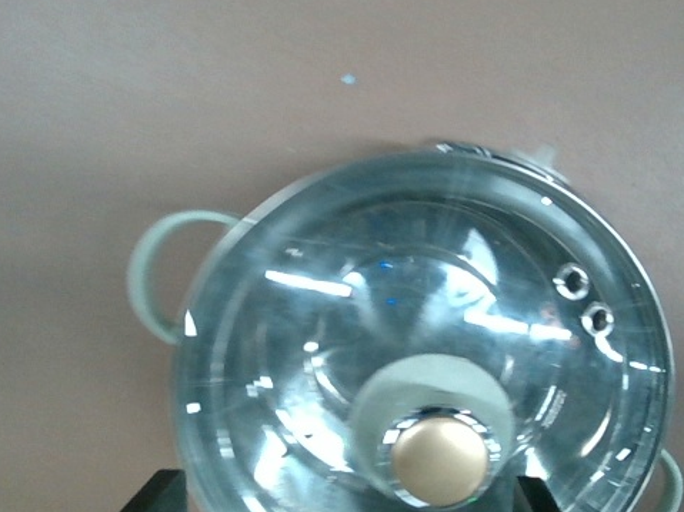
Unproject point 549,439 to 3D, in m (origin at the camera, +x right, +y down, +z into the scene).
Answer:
(0.121, 0.108, 0.308)

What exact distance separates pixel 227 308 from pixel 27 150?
21.4 cm

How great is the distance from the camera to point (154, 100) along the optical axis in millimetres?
379

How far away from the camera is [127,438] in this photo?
40.6cm

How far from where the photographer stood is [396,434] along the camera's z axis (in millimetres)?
200

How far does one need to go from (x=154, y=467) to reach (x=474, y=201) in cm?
30.7

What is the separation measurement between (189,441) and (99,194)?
0.20m

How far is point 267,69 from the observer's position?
37.3 centimetres

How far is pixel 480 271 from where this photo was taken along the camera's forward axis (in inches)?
13.03

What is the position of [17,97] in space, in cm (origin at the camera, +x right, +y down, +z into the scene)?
(-21.0, -10.2, 38.4)

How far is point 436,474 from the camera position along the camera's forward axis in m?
0.20

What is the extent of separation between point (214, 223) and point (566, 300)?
0.765ft

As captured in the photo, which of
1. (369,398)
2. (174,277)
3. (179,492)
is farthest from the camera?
(174,277)

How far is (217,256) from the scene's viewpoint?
0.26m

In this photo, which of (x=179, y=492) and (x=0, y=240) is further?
(x=0, y=240)

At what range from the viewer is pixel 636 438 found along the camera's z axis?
0.871 feet

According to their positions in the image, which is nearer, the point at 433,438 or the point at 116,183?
the point at 433,438

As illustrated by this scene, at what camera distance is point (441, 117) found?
0.37 m

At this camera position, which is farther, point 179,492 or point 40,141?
point 40,141

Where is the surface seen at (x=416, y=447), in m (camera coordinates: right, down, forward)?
(0.027, 0.070, 0.196)

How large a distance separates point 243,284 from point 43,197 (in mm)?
201

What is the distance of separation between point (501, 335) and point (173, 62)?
274 millimetres

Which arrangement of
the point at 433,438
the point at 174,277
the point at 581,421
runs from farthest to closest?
the point at 174,277
the point at 581,421
the point at 433,438
